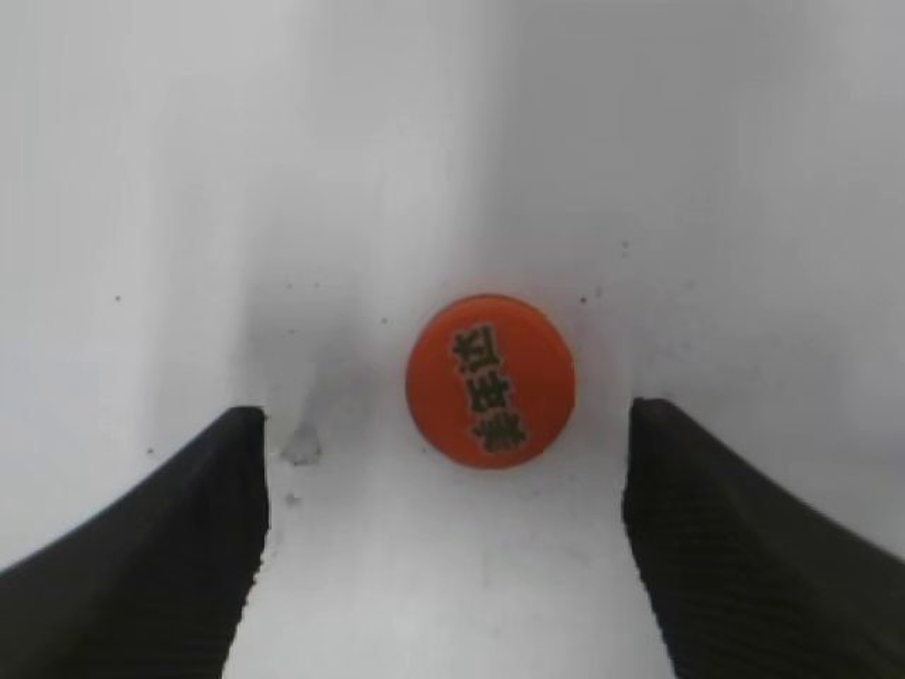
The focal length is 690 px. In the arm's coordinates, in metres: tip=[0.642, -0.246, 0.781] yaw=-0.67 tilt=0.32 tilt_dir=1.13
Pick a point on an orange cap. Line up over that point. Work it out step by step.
Orange cap: at (491, 381)
Going straight down, the gripper lands at: (449, 459)
Error right in the image: about 0.007 m
Error up in the image: about 0.015 m
Image right, in the arm's axes = (cos(yaw), sin(yaw)) = (cos(-0.67), sin(-0.67)) = (0.784, -0.621)
Image up, in the arm's axes = (-sin(yaw), cos(yaw)) = (0.621, 0.784)
Move = error right * image right + error up * image up = 0.007 * (0.784, -0.621) + 0.015 * (0.621, 0.784) = (0.015, 0.007) m
New position = tip + move = (0.642, -0.246) + (0.015, 0.007) = (0.657, -0.239) m
Length of the move = sqrt(0.015^2 + 0.007^2) = 0.017 m
Lined up before moving (within 0.02 m)? 0.017 < 0.02, so yes
